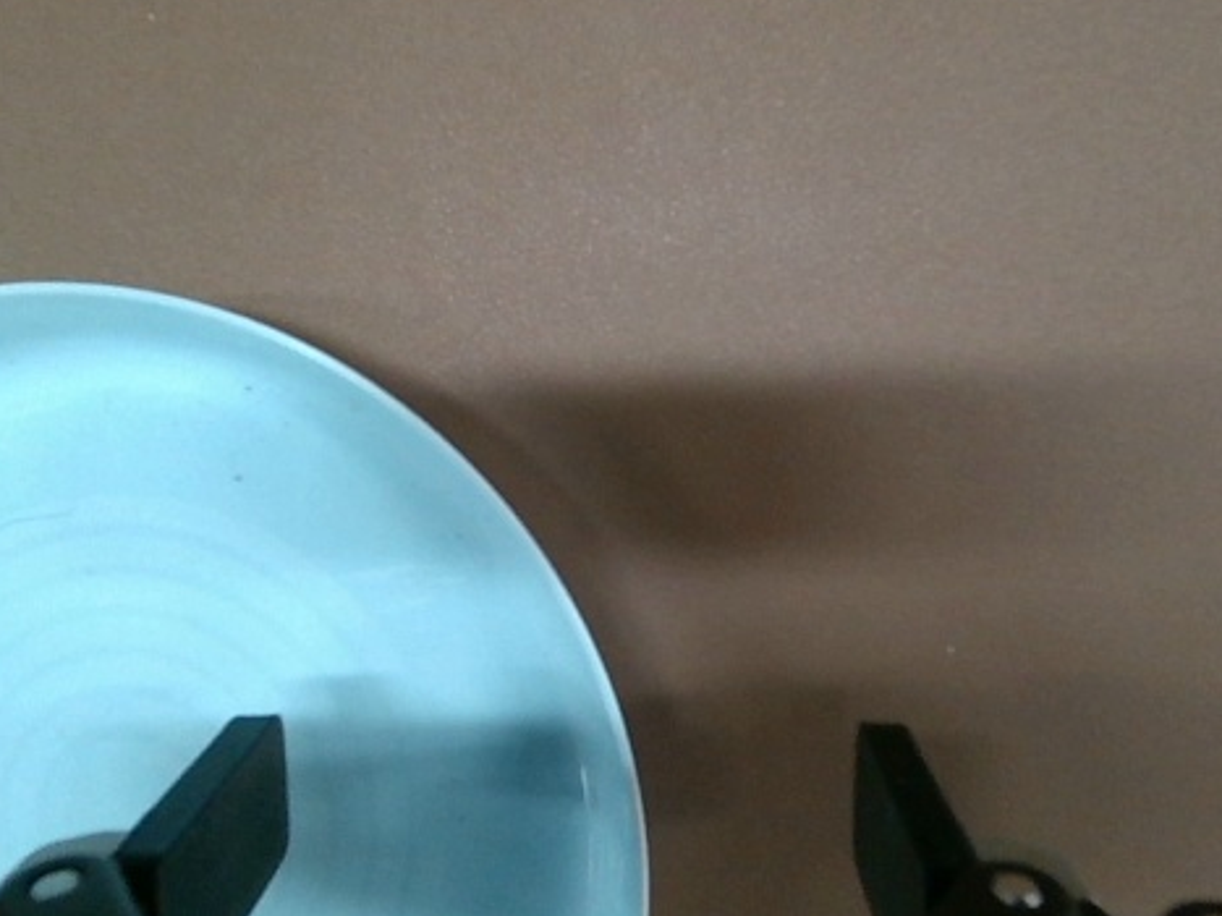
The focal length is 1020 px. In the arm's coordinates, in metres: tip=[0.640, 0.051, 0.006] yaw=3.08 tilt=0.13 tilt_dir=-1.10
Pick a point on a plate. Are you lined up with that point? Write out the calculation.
Plate: pixel (113, 522)
Going straight down, the gripper lands at: (581, 750)
Error right in the picture ≈ -0.078 m
Error up in the picture ≈ 0.037 m
Picture right, in the arm's axes = (cos(yaw), sin(yaw)) = (cos(3.08), sin(3.08)) = (-0.998, 0.062)
Picture up, in the arm's axes = (-sin(yaw), cos(yaw)) = (-0.062, -0.998)
Move = error right × picture right + error up × picture up = -0.078 × (-0.998, 0.062) + 0.037 × (-0.062, -0.998) = (0.076, -0.042) m
New position = tip + move = (0.640, 0.051) + (0.076, -0.042) = (0.716, 0.009) m
Length of the move = √(0.076² + (-0.042)²) = 0.087 m
Lined up (within 0.02 m)? 0.087 ≥ 0.02, so no
